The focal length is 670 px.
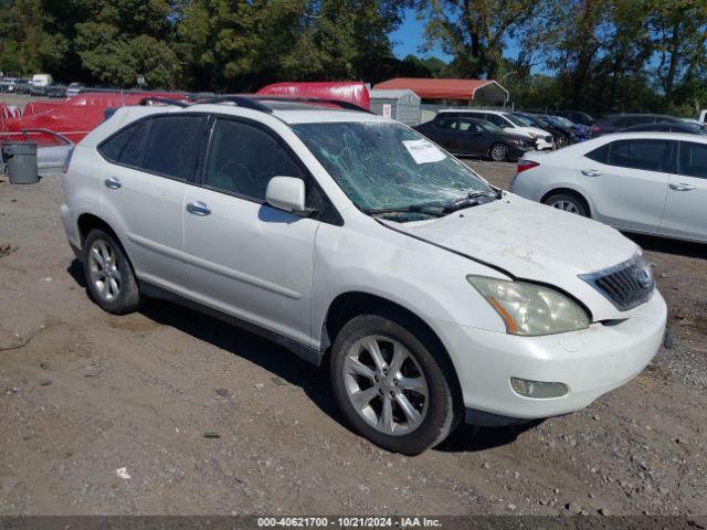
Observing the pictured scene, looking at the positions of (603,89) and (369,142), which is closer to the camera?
(369,142)

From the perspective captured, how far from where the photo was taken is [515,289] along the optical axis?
123 inches

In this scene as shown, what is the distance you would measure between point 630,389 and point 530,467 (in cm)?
125

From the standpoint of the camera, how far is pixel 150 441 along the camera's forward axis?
3.55m

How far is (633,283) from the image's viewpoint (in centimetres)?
355

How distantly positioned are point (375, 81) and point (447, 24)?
21.4 feet

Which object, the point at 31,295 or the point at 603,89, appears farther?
the point at 603,89

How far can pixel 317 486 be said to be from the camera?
10.5 feet

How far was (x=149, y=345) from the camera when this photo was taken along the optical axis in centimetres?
480

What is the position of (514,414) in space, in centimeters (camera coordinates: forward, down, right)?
(310, 70, 75)

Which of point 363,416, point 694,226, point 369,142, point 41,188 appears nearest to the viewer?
point 363,416

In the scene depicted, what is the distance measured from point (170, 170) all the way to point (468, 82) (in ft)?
122

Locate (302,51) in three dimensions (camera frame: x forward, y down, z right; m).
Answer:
(44.75, -14.35, -3.45)

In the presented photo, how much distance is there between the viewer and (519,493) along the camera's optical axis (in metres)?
3.23

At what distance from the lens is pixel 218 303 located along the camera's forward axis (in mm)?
4301

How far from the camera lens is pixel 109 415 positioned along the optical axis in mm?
3801

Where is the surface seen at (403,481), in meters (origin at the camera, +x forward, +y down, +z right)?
(3.26, 1.06, 0.25)

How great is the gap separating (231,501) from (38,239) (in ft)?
19.3

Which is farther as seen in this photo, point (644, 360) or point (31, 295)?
point (31, 295)

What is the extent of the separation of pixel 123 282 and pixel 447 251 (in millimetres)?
2855

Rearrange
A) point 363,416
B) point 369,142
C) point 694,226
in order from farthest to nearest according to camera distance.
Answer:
1. point 694,226
2. point 369,142
3. point 363,416

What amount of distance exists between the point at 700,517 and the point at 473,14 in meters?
44.1

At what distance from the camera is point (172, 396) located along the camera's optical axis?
404 cm
